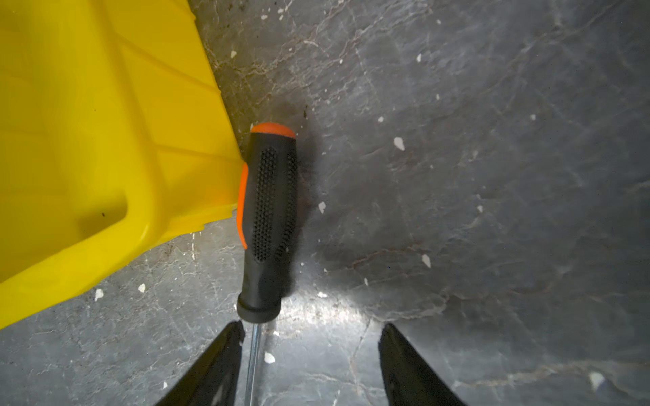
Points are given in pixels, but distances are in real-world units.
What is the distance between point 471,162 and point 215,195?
0.119 meters

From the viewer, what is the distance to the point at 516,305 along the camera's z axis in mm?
104

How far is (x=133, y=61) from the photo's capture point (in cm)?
8.2

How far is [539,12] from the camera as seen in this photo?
95mm

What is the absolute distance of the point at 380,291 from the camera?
0.399 ft

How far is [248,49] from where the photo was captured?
0.134 meters

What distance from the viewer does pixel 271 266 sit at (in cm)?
11.6

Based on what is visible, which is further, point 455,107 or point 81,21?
point 455,107

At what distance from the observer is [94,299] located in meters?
0.192

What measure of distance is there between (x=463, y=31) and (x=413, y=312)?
127 mm

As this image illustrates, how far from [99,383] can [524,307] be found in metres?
0.315

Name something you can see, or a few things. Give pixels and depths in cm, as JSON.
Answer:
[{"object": "bin", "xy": [168, 105], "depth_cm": 9.3}]

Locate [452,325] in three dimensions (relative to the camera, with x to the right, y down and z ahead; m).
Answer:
(0.069, 0.058, 0.112)

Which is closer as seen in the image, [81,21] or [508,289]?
[81,21]

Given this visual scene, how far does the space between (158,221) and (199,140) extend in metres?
0.049

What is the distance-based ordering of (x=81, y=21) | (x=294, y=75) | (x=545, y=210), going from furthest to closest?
(x=294, y=75)
(x=545, y=210)
(x=81, y=21)

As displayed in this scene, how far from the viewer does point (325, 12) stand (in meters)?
0.120

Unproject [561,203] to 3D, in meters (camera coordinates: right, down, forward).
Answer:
(0.105, 0.001, 0.097)
